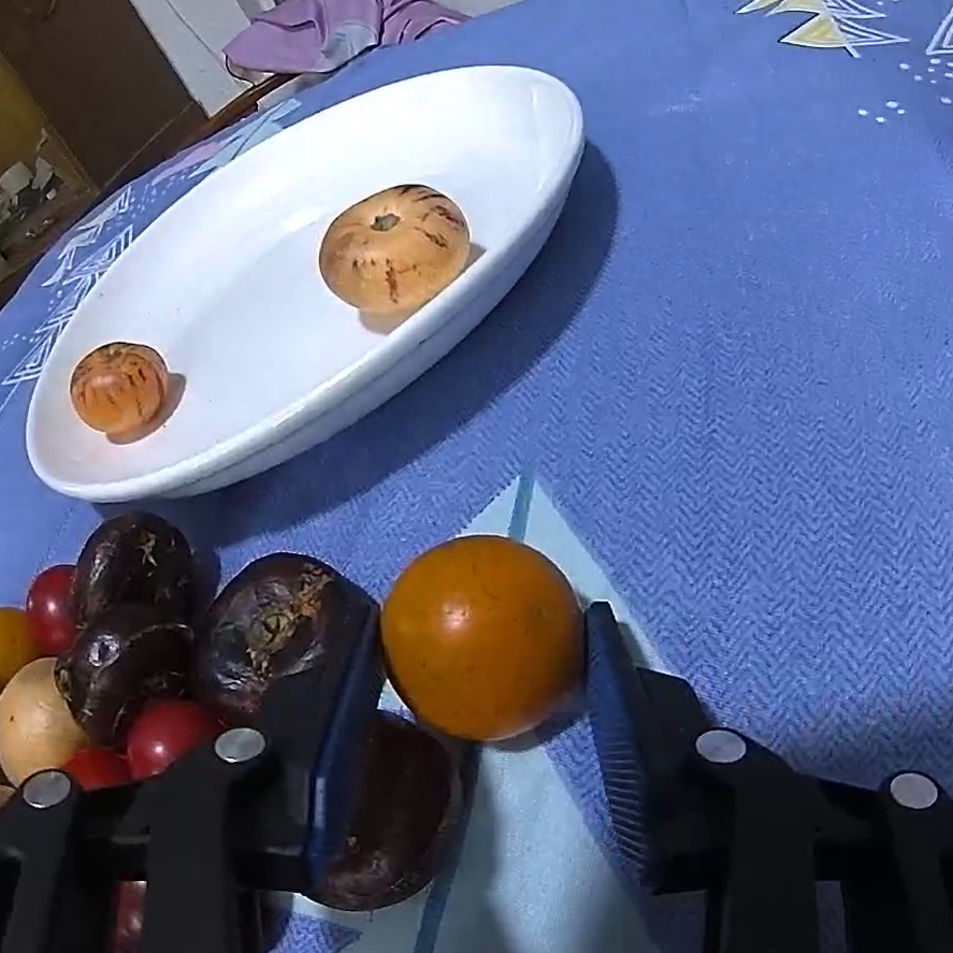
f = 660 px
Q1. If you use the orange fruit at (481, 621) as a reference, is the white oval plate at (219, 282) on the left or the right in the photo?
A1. Left

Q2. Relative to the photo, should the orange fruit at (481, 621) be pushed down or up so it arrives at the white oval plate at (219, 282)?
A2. Up

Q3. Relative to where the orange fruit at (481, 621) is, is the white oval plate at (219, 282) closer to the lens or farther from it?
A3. Farther

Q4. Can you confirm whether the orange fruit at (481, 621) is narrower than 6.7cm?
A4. Yes

